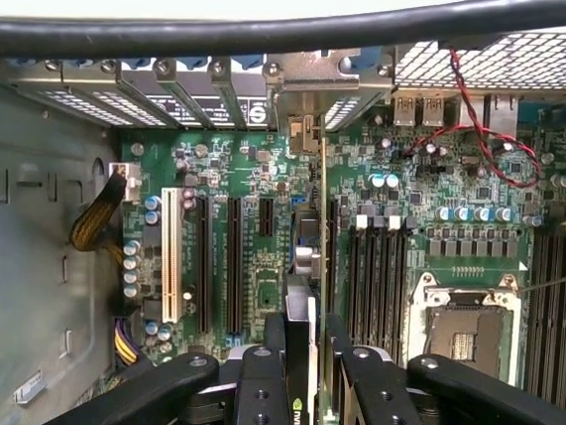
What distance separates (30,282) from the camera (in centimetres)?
16.9

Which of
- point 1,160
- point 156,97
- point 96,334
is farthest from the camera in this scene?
point 96,334

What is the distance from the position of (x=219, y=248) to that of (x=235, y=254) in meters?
0.012

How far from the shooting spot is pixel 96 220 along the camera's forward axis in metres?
0.188

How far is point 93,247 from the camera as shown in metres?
0.206

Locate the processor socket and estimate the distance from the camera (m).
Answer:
(467, 329), 0.264 m

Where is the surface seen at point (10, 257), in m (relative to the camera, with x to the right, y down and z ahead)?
(-0.112, 0.019, 0.155)

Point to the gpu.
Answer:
(305, 250)

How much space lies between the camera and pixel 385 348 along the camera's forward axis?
262mm

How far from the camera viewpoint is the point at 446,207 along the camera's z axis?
0.254 m

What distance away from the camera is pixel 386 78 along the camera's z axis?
146mm

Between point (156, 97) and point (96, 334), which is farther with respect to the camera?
point (96, 334)

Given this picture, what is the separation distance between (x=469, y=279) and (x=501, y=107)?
4.38 inches

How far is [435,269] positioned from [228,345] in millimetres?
148

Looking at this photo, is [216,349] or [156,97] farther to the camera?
[216,349]

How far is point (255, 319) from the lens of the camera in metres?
0.261

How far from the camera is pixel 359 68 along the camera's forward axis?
139 millimetres

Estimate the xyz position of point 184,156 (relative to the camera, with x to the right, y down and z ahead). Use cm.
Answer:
(-6.4, -3.7, 25.5)

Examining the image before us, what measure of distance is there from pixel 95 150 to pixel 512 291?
284 millimetres
